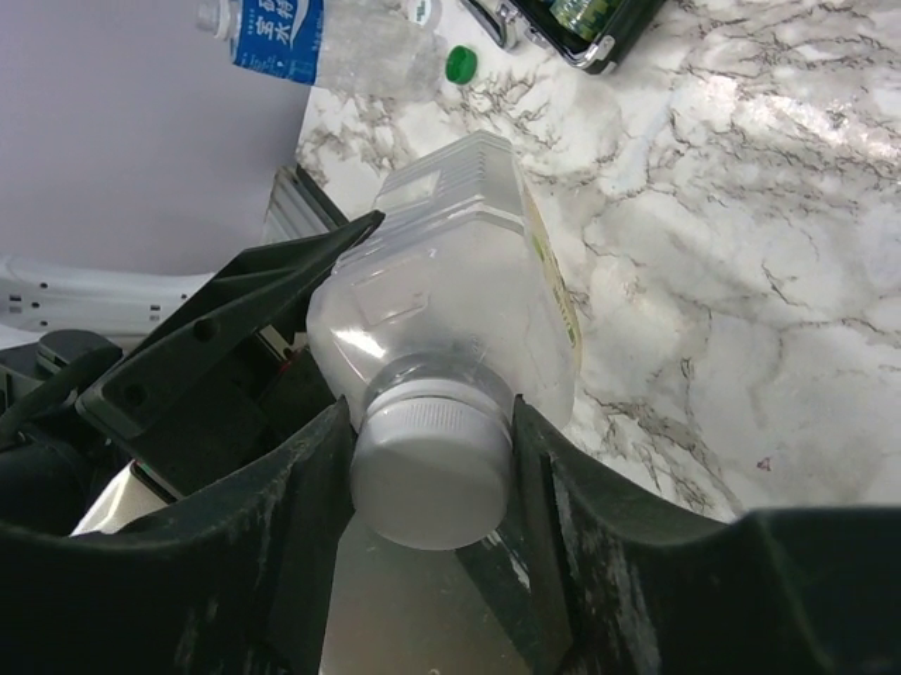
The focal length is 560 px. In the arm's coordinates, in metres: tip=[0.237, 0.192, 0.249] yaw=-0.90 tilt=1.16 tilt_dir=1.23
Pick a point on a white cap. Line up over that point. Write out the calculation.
White cap: at (430, 470)
Spot straight below the gripper: (778, 376)
Gap right in the picture: about 0.019 m, after correcting for the viewing angle (in raw pixels, the point is left of the landing spot)
Gap up in the picture: about -0.010 m
Picture right, in the arm's axes = (cos(yaw), sin(yaw)) = (cos(-0.90), sin(-0.90)) = (0.622, -0.783)
Picture up, in the arm's axes = (-sin(yaw), cos(yaw)) = (0.783, 0.622)
Move = gap right * picture right + gap up * picture up = 0.019 * (0.622, -0.783) + (-0.010) * (0.783, 0.622) = (0.004, -0.021) m
Goal = tip + move = (0.237, 0.192) + (0.004, -0.021) = (0.241, 0.171) m
Distance to move = sqrt(0.004^2 + (-0.021)^2) = 0.021 m
Lined up to begin with (within 0.02 m)? 0.021 >= 0.02, so no
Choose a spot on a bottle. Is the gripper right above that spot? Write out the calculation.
Bottle: at (439, 319)
Spot straight below the gripper: (778, 376)
Gap right in the picture: about -0.004 m
Gap up in the picture: about 0.026 m
Picture right, in the arm's axes = (cos(yaw), sin(yaw)) = (cos(-0.90), sin(-0.90)) = (0.622, -0.783)
Picture up, in the arm's axes = (-sin(yaw), cos(yaw)) = (0.783, 0.622)
Move = gap right * picture right + gap up * picture up = -0.004 * (0.622, -0.783) + 0.026 * (0.783, 0.622) = (0.018, 0.019) m
Goal = tip + move = (0.237, 0.192) + (0.018, 0.019) = (0.255, 0.211) m
Distance to move = sqrt(0.018^2 + 0.019^2) = 0.026 m
Lined up (within 0.02 m)? 0.026 >= 0.02, so no
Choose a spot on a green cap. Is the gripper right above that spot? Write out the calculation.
Green cap: at (461, 63)
Spot straight below the gripper: (778, 376)
Gap right in the picture: about -0.241 m
Gap up in the picture: about 0.266 m
Picture right, in the arm's axes = (cos(yaw), sin(yaw)) = (cos(-0.90), sin(-0.90)) = (0.622, -0.783)
Picture up, in the arm's axes = (-sin(yaw), cos(yaw)) = (0.783, 0.622)
Move = gap right * picture right + gap up * picture up = -0.241 * (0.622, -0.783) + 0.266 * (0.783, 0.622) = (0.058, 0.354) m
Goal = tip + move = (0.237, 0.192) + (0.058, 0.354) = (0.295, 0.546) m
Distance to move = sqrt(0.058^2 + 0.354^2) = 0.359 m
Lined up (within 0.02 m)? 0.359 >= 0.02, so no
